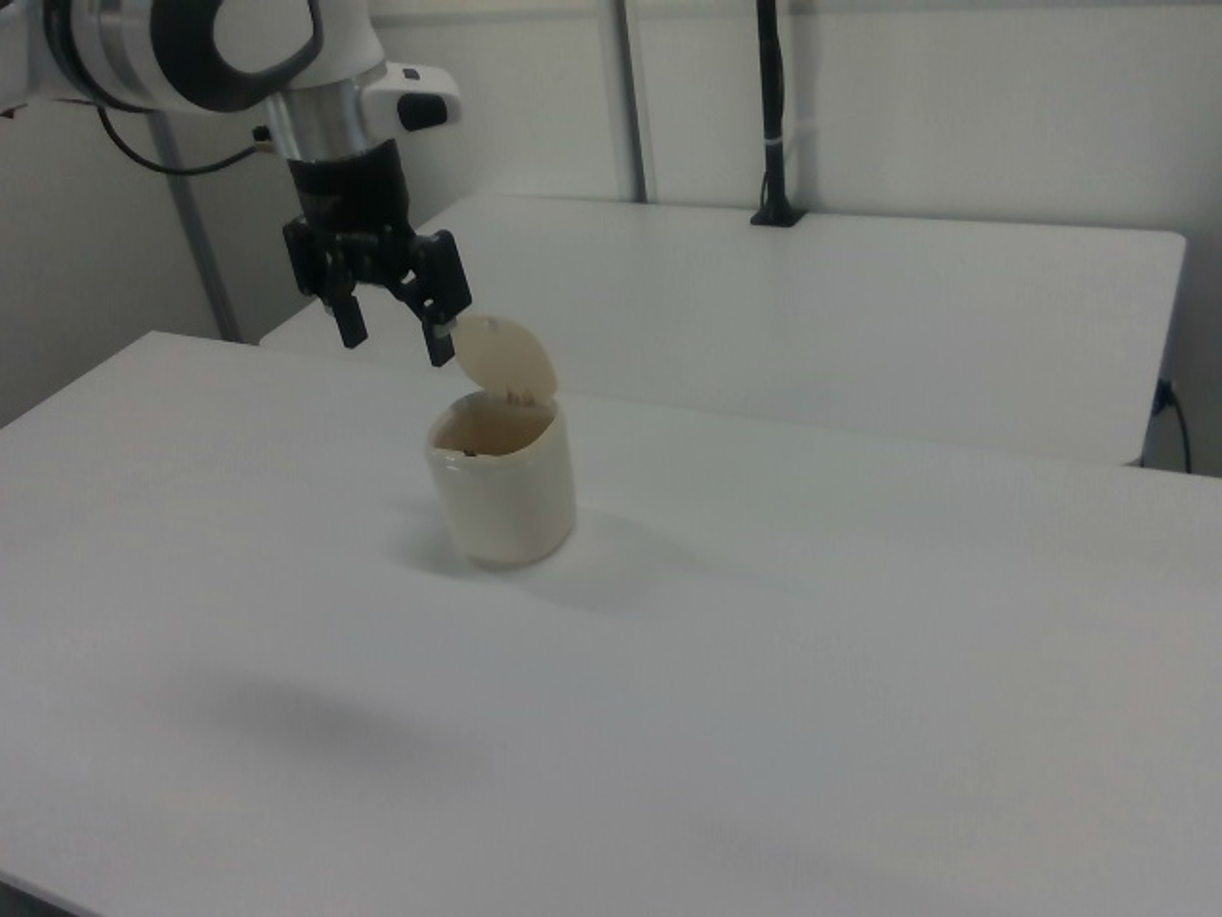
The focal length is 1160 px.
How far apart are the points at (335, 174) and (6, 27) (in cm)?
20.6
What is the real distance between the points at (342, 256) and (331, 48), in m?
0.158
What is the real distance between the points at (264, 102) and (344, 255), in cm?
12.2
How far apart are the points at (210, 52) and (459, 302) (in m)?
0.249
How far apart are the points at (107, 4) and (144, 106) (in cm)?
6.5
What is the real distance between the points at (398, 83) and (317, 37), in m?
0.073
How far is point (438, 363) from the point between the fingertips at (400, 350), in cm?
4.9
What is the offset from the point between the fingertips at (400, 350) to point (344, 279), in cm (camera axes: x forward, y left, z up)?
-2.4, 3.8, 5.1
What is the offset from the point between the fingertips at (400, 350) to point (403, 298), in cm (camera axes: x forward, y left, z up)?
-6.2, -1.4, 3.2
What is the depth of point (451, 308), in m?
0.833
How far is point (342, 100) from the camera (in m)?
0.752
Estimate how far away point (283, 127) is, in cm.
76.4
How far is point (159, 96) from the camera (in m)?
0.679
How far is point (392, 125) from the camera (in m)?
0.776
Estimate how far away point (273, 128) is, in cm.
77.3
